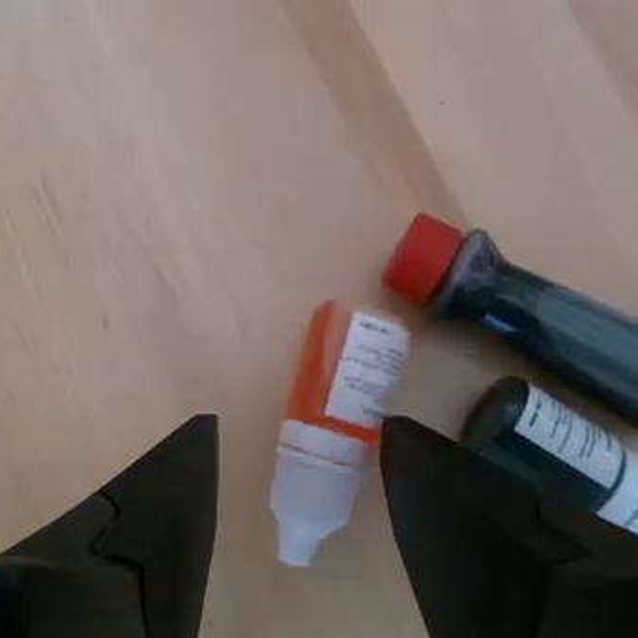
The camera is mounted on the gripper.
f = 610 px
Question: Which would be closer to the fingertips, the red cap at x=423, y=259 or the small orange dropper bottle at x=333, y=421?
Answer: the small orange dropper bottle

